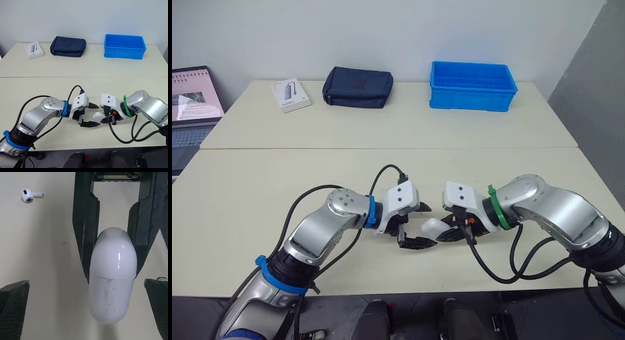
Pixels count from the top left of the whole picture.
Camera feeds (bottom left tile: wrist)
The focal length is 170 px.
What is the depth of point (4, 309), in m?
0.067
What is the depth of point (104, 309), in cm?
8.0
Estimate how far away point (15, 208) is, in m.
0.214
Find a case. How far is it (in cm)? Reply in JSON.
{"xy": [112, 281], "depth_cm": 7.7}
